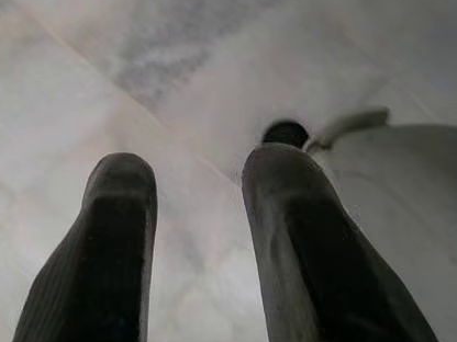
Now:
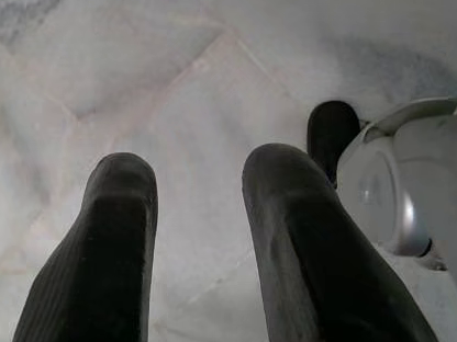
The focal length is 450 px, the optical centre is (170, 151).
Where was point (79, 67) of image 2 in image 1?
[231, 125]
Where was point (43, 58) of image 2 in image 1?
[190, 118]
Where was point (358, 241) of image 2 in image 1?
on the gripper
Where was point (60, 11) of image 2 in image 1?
[207, 68]
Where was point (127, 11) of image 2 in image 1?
[282, 64]
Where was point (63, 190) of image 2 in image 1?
[218, 255]
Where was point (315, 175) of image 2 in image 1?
on the gripper
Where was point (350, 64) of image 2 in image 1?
out of view
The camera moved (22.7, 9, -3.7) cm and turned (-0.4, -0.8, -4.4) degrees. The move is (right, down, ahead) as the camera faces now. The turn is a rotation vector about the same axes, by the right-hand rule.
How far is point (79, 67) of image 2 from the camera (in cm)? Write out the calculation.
Match in image 1: (231, 125)
Lens distortion: small
With the camera's turn undone = (231, 125) rotated by (0.4, 0.8, 4.4) degrees = (239, 127)
Shift in x = 239 − 79 = 160 px
Pixels from centre = 239 − 170 = 69 px
Depth = (focal length × move right − pixels from centre × move ahead) ÷ shift = (450 × 22.7 − 69 × (-3.7)) ÷ 160 = (10215 − (-255.3)) ÷ 160 = 10470.3 ÷ 160 = 65.4 cm
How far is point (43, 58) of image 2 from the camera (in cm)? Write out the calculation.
Match in image 1: (190, 118)
Lens distortion: small
With the camera's turn undone = (190, 118) rotated by (0.4, 0.8, 4.4) degrees = (199, 117)
Shift in x = 199 − 43 = 156 px
Pixels from centre = 199 − 170 = 29 px
Depth = (focal length × move right − pixels from centre × move ahead) ÷ shift = (450 × 22.7 − 29 × (-3.7)) ÷ 156 = (10215 − (-107.3)) ÷ 156 = 10322.3 ÷ 156 = 66.2 cm
